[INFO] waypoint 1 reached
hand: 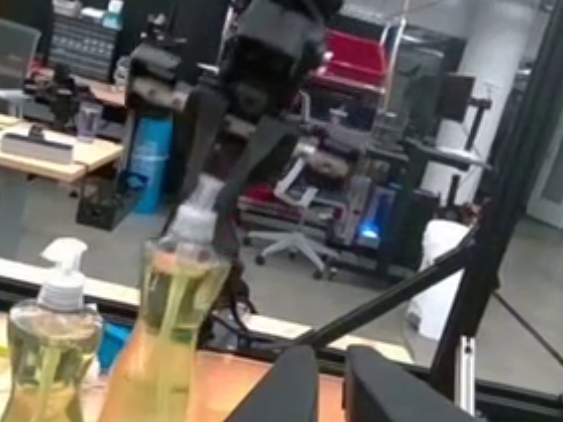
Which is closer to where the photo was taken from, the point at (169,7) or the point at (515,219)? The point at (515,219).
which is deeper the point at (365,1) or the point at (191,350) The point at (365,1).
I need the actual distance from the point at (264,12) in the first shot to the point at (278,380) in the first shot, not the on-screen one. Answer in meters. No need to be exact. Roughly 0.42 m.
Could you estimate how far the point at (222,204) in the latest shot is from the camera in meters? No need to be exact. Roughly 0.45 m.
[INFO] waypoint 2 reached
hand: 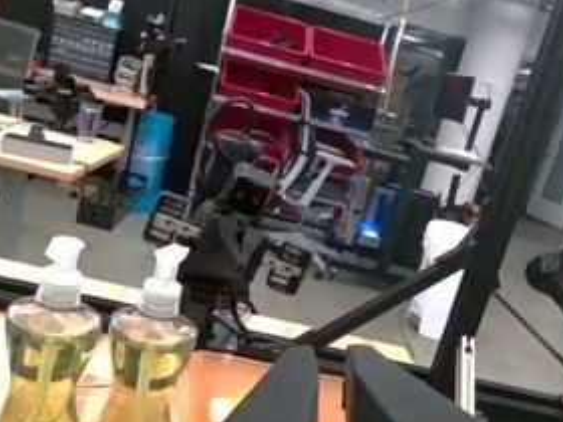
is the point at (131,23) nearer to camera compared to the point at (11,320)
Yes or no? No.
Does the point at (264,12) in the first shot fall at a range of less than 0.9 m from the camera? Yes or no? Yes.
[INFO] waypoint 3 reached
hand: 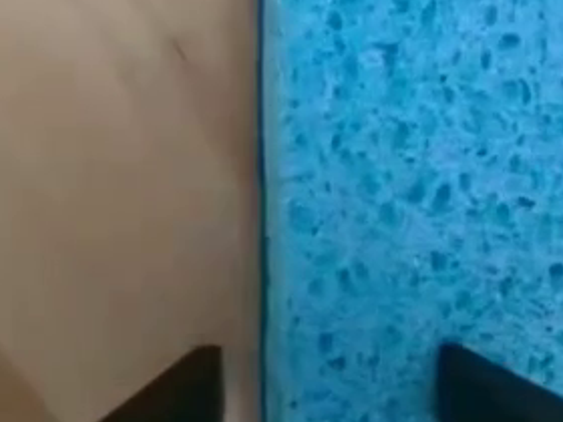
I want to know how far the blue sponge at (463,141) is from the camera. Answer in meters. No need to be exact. Roughly 0.10 m.
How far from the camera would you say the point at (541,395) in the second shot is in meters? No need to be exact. Roughly 0.99 m.
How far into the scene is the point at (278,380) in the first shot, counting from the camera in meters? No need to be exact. Roughly 0.09 m.
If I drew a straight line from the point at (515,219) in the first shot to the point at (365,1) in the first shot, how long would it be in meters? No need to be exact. Roughly 4.51 m.
